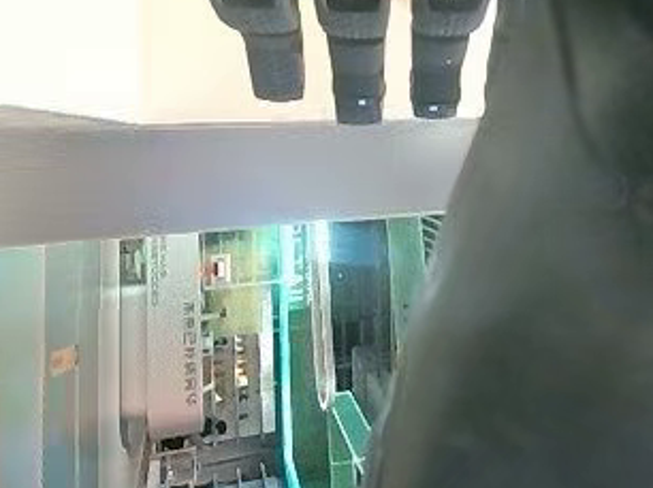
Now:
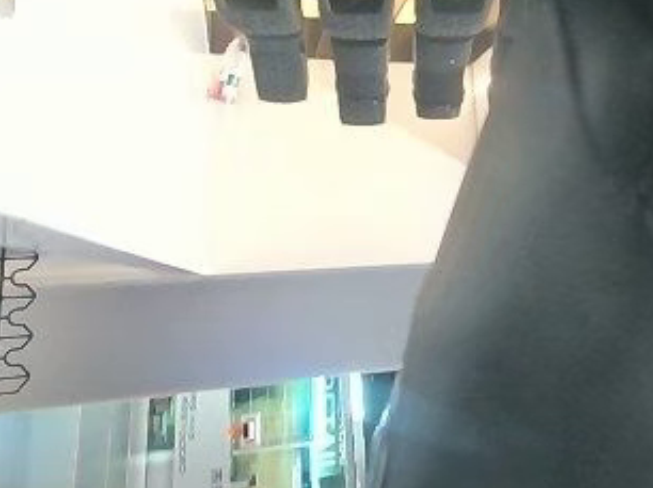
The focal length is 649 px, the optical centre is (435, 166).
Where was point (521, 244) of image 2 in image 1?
moved
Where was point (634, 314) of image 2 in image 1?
on the gripper
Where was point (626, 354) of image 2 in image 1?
on the gripper
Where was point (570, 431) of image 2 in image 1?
on the gripper
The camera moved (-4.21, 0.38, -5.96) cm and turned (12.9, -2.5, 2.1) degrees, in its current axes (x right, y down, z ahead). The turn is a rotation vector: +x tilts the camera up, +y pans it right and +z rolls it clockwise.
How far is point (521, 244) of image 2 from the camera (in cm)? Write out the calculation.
Match in image 1: it moved, so can't triangulate
Estimated depth ≈ 6.6 cm
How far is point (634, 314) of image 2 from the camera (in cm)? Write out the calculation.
Match in image 1: it moves with the camera, so can't triangulate
Estimated depth ≈ 6.3 cm
